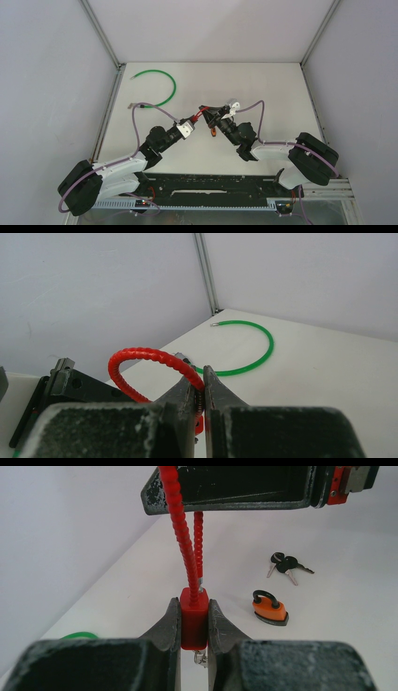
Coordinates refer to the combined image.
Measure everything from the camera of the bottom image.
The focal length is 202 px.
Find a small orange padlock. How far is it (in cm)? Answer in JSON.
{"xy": [270, 609], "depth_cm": 27.3}
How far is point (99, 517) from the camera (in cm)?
55.8
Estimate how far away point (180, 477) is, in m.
0.098
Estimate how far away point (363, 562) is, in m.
0.296
